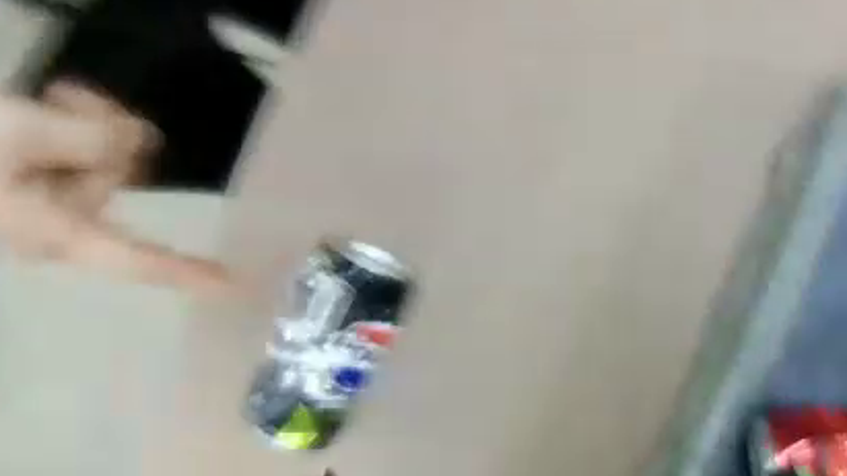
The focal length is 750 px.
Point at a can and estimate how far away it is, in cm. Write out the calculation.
Pixel: (326, 347)
Edges: (276, 320), (373, 371)
Apparent size = sqrt((373 - 276)^2 + (371 - 320)^2) = 110 px
True size ≈ 6.0 cm
Distance from the camera = focal length * true size / apparent size = 750 * 6.0 / 110 = 40.9 cm
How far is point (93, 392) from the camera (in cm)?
141.6
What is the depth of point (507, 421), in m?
0.400
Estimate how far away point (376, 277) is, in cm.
36.3
